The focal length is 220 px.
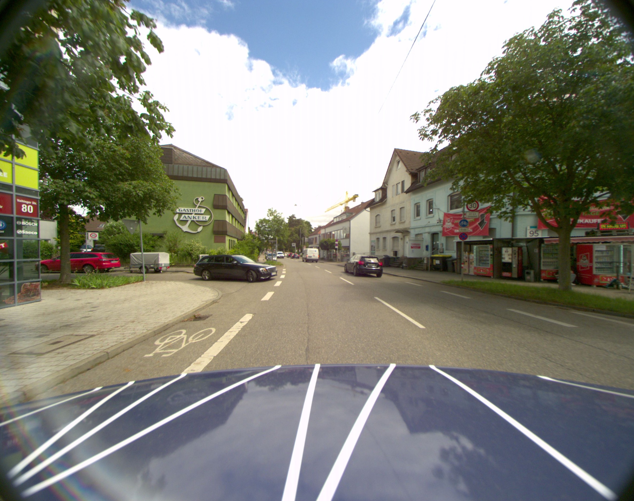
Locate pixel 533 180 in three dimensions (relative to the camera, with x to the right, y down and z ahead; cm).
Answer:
(992, -334, 1027)

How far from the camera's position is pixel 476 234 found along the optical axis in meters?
15.5

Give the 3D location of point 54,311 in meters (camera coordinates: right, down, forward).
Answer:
(-8.06, 1.76, 6.79)

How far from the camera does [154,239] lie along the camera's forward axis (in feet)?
71.8

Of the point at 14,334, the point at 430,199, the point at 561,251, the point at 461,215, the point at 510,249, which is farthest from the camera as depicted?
the point at 430,199

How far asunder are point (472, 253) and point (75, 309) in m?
20.2

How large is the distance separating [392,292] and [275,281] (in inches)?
259

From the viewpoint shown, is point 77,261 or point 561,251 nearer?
point 561,251

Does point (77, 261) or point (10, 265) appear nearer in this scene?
point (10, 265)

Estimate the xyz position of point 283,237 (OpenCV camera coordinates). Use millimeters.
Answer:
(-4449, -1954, 28099)

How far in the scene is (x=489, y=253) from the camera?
13.7 m

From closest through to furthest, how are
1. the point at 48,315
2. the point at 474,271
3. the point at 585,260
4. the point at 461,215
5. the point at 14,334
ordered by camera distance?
the point at 14,334
the point at 48,315
the point at 585,260
the point at 474,271
the point at 461,215

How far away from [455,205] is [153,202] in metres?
21.0

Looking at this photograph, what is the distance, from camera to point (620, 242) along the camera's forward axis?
1029 cm

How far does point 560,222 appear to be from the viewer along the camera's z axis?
683 centimetres

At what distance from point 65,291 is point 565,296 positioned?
19.2 m

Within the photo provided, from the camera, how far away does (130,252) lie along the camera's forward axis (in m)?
20.2

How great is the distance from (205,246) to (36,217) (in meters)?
17.7

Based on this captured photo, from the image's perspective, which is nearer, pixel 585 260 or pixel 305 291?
pixel 305 291

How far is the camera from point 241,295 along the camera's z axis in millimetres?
8921

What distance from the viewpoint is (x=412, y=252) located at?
20089mm

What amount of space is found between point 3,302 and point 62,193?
4463 mm

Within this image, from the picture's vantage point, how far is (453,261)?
16.5 metres
